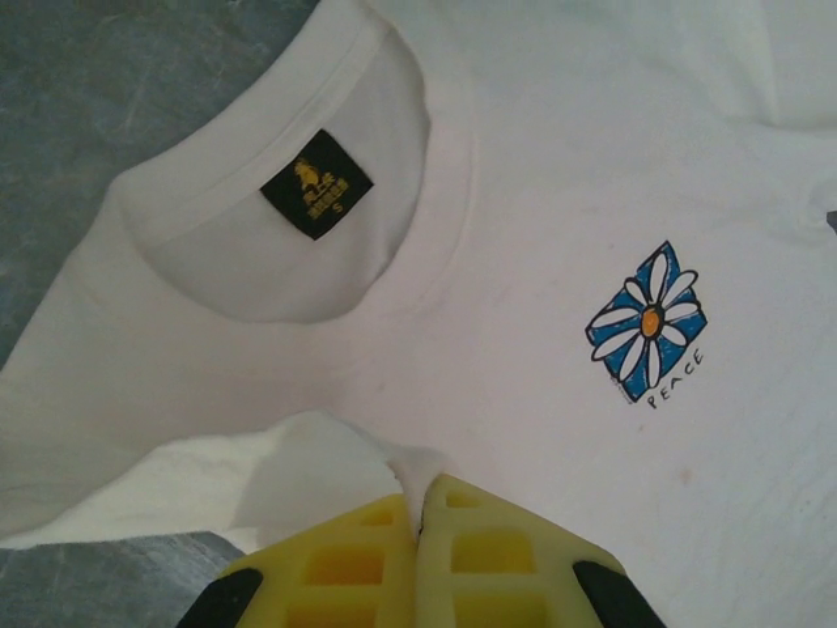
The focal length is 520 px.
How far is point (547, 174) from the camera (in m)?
0.269
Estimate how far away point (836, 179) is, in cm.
34.3
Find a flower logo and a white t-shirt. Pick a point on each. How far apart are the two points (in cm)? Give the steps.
Flower logo: pixel (644, 330), depth ≈ 31.2 cm
White t-shirt: pixel (573, 295), depth ≈ 29.0 cm
Gap across the image ≈ 5.4 cm
Depth gap = 31.2 − 29.0 = 2.2 cm
Straight-line distance = √(gap across the image² + depth gap²) = √(5.4² + 2.2²) = 5.8 cm
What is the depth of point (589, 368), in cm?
30.4
